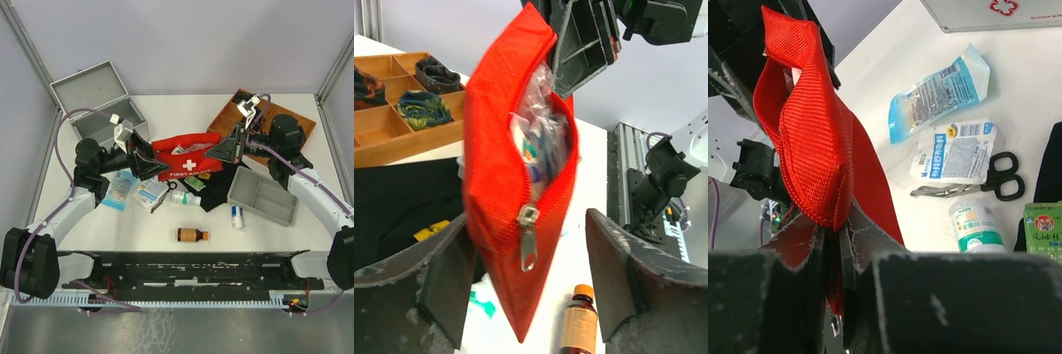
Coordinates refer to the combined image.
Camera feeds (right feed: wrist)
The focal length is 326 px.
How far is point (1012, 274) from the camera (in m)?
0.033
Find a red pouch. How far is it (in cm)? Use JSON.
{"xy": [813, 146], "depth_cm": 9.9}
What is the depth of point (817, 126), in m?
0.101
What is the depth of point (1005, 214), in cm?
36.3
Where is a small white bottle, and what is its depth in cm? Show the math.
Pixel: (975, 225)
Edge pixels: (956, 233), (995, 223)
Span in the image = sqrt((995 - 956)^2 + (233 - 223)^2) = 40 px
True span ≈ 4.2 cm
Distance from the camera = focal length * true span / span in the image = 326 * 4.2 / 40 = 34.2 cm
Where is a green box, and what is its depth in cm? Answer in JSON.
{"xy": [1047, 234], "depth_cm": 29.3}
